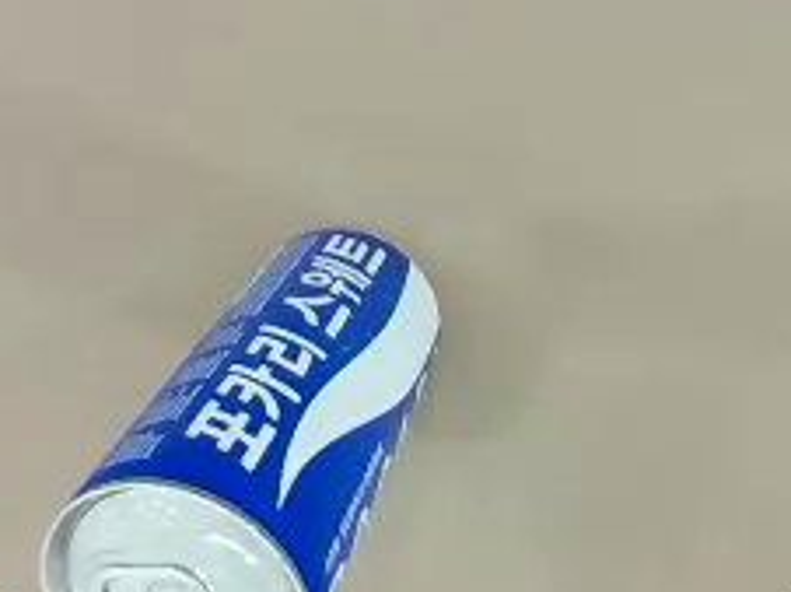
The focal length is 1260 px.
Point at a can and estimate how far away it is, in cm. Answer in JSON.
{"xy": [253, 457], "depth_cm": 22.4}
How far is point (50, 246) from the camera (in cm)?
34.5
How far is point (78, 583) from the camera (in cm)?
22.3
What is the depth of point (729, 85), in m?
0.298
